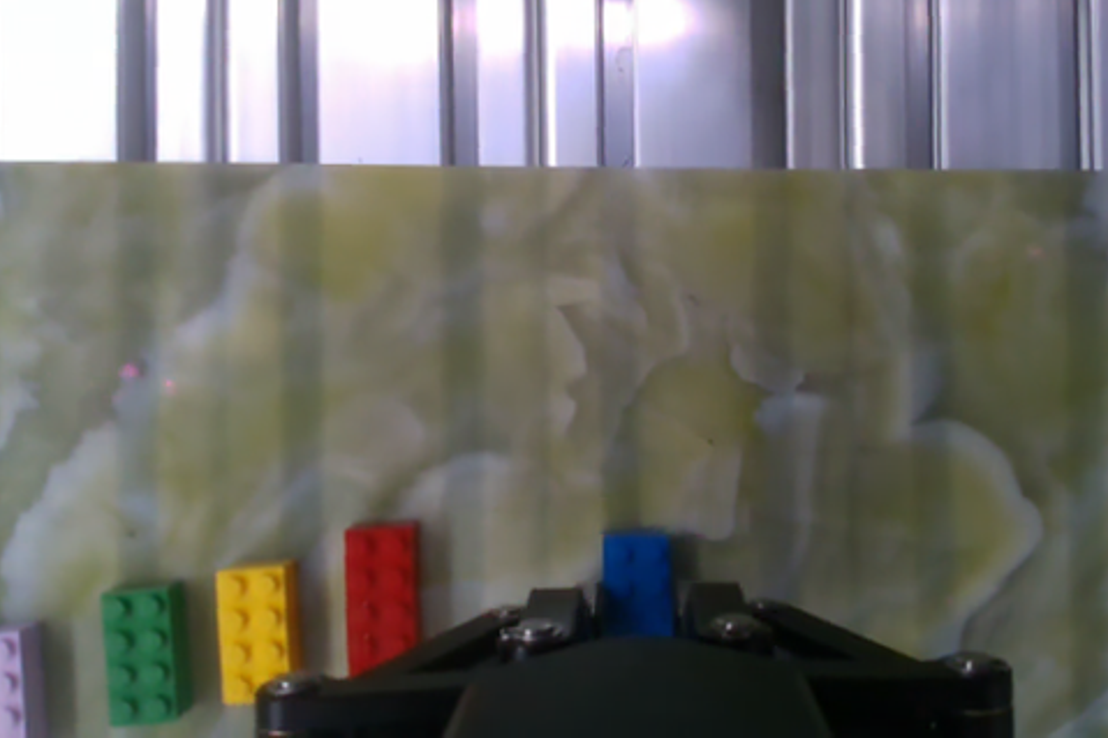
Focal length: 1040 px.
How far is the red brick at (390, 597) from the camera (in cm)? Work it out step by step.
True span ≈ 1.8 cm
Edge pixels: (345, 598), (419, 597)
Span in the image = sqrt((419 - 345)^2 + (598 - 597)^2) = 74 px
Distance from the camera = focal length * true span / span in the image = 1040 * 1.8 / 74 = 25.3 cm
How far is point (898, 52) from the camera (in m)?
0.27
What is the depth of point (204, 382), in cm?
26.1
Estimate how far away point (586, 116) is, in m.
0.27
